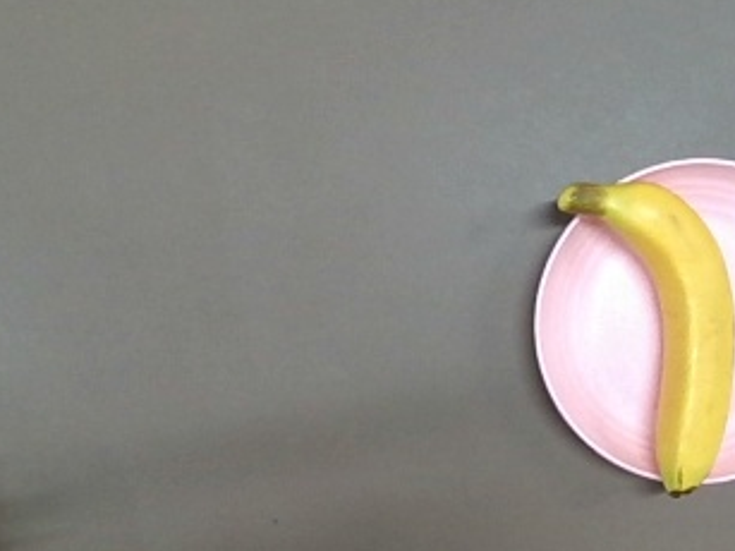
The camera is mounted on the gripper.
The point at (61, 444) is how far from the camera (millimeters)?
619 mm

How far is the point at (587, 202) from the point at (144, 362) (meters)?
0.299 m

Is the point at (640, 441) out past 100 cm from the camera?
No

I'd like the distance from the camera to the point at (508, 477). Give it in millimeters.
582 mm

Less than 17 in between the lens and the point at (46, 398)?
No

